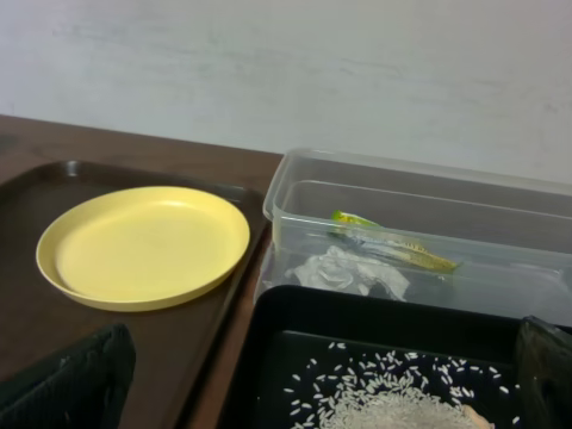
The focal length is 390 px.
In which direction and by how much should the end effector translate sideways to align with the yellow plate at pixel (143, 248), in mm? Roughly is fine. 170 mm left.
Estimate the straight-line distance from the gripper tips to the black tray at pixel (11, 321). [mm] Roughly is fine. 306 mm.
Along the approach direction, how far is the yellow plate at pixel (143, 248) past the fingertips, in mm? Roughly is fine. 254 mm.
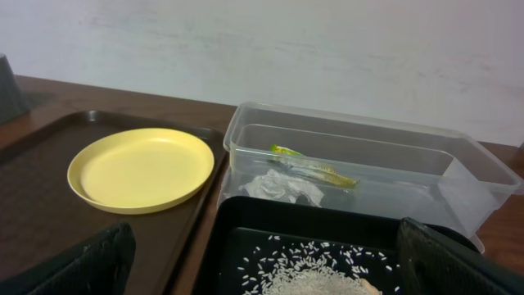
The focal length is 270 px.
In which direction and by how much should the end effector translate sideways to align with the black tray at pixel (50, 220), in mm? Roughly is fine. 232 mm left.
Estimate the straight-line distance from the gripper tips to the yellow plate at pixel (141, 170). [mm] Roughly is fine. 327 mm.
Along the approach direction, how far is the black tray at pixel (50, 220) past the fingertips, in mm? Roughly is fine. 156 mm.
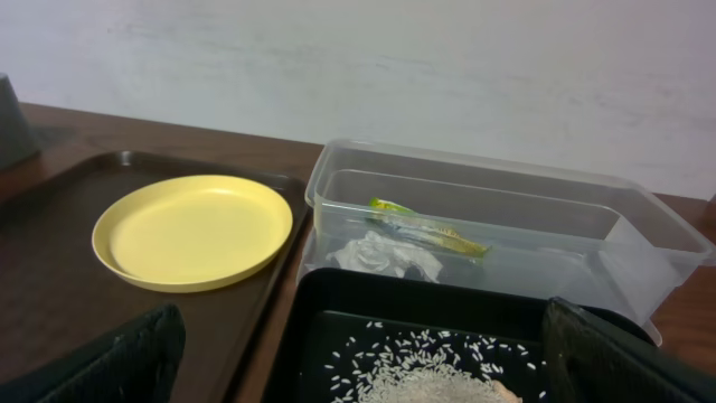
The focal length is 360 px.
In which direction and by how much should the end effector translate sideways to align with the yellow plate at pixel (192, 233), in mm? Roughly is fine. 170 mm left.
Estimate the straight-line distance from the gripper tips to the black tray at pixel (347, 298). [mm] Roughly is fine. 215 mm.
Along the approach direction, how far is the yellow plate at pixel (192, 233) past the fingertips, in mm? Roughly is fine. 254 mm.
